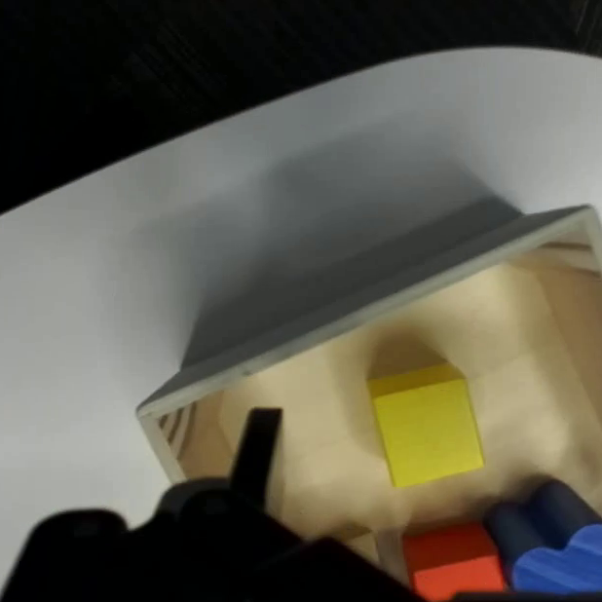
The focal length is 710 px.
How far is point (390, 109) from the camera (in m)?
0.238
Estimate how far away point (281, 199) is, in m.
0.242
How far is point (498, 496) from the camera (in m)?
0.259
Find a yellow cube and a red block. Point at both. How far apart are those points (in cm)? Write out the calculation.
Yellow cube: pixel (424, 412), depth ≈ 22.2 cm
Red block: pixel (450, 553), depth ≈ 23.6 cm
Offset in the image plane ≈ 4.9 cm
Depth offset = 23.6 − 22.2 = 1.4 cm
Total distance = √(offset in the image plane² + depth offset²) = √(4.9² + 1.4²) = 5.1 cm
